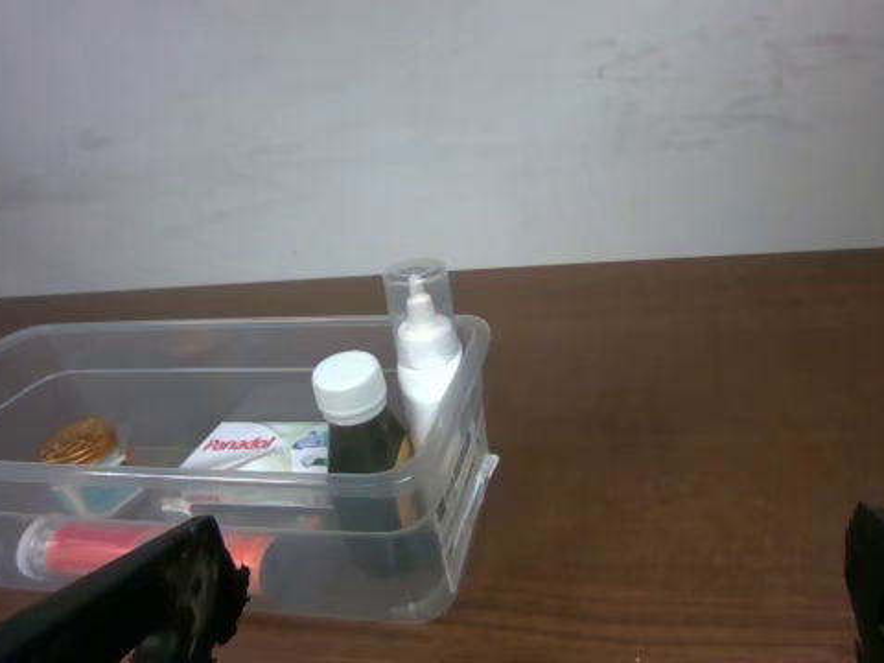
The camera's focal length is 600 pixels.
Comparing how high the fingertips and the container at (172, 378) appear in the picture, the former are lower.
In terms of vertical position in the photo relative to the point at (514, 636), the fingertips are further up.
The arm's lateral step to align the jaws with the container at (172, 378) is 23.4 cm to the left.
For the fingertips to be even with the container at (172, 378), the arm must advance 28.1 cm.
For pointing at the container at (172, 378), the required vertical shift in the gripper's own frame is down.
